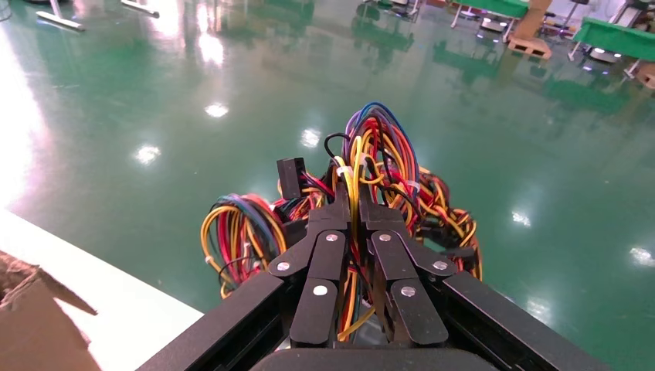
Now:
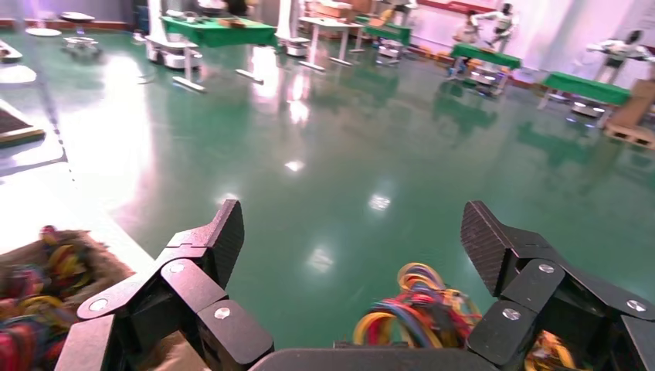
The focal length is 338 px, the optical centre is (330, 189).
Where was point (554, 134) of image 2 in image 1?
[467, 52]
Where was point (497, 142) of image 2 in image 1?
[415, 64]
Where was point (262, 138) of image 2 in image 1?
[169, 81]
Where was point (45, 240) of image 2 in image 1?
out of view
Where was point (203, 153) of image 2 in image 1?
[100, 104]
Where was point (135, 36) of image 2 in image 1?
out of view
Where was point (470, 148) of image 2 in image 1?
[390, 72]
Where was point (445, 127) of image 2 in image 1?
[365, 53]
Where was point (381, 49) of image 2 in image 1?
out of view
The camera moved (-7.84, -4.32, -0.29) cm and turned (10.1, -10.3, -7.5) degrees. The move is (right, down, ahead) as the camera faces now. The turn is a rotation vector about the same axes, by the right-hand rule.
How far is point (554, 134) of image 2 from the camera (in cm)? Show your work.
Match in image 1: (467, 52)
Lens distortion: small
Corrected for the turn = (467, 52) rotated by (-10.1, 10.3, 7.5) degrees = (549, 131)
Shift in x = 549 - 554 = -5 px, too small to triangulate
Depth ~ 453.9 cm
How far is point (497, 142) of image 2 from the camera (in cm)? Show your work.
Match in image 1: (415, 64)
Lens distortion: small
Corrected for the turn = (415, 64) rotated by (-10.1, 10.3, 7.5) degrees = (490, 138)
Shift in x = 490 - 497 = -7 px, too small to triangulate
Depth ~ 376.0 cm
